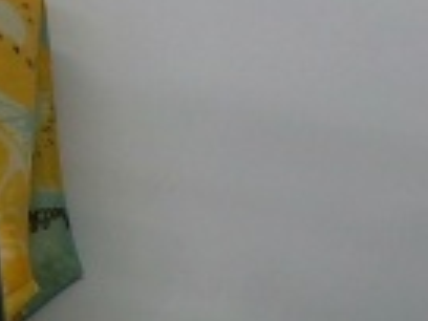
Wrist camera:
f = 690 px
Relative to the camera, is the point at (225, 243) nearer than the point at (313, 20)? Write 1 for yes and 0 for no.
1
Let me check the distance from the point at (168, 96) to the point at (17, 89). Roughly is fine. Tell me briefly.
Around 6cm, point to point.
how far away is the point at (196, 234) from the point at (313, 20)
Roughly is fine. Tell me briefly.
I'd say 8cm.
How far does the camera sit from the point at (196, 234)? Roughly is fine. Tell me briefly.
17cm or so.
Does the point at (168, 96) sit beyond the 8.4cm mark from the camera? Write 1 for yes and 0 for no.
1
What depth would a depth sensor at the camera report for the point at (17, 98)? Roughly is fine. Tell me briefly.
Depth: 14cm.
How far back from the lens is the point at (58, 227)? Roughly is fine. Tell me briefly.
Close to 16cm.
